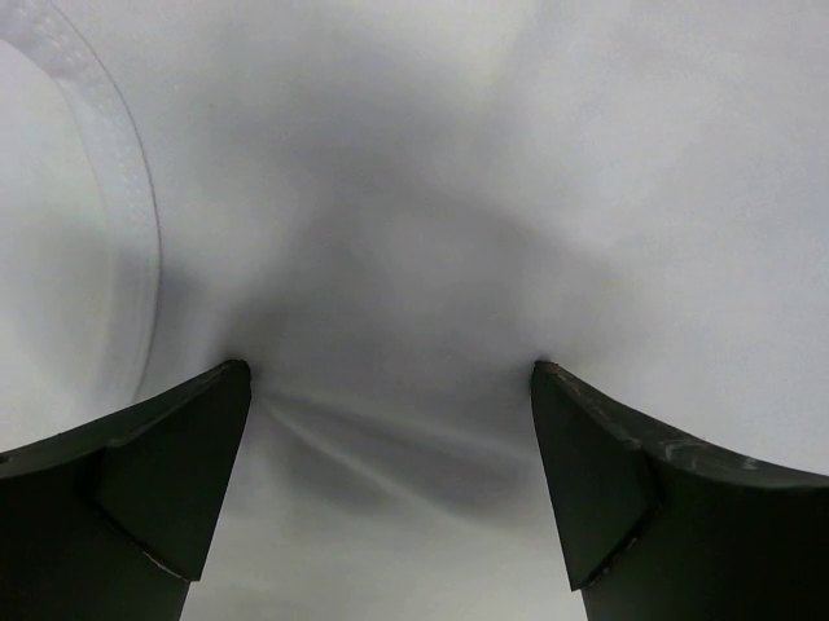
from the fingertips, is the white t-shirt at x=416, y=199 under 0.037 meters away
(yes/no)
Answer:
No
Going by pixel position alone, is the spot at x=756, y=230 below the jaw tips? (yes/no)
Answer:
No
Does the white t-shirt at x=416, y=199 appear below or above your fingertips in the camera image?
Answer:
Above
